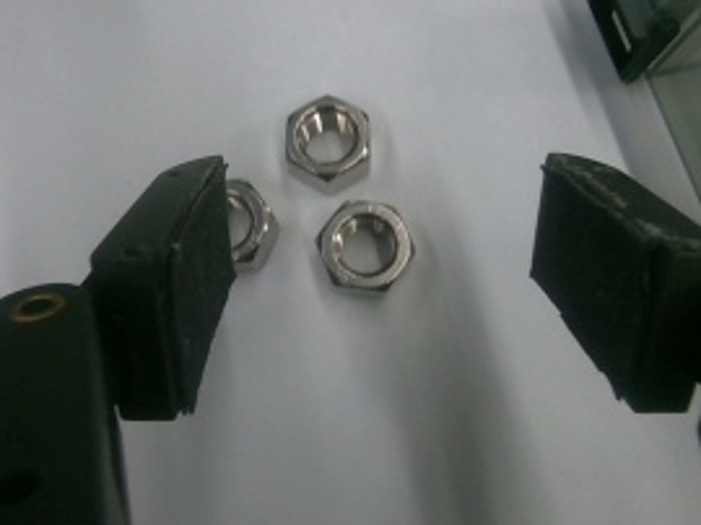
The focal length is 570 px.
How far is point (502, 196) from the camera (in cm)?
14.4
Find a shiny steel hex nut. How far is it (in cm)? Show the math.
Pixel: (250, 245)
Edges: (250, 186), (258, 269)
Size in the image = sqrt((258 - 250)^2 + (269 - 186)^2) = 83 px
Physical size: about 2.0 cm
Distance = focal length * physical size / size in the image = 570 * 2.0 / 83 = 13.7 cm
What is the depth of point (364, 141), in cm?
13.6
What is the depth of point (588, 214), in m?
0.085
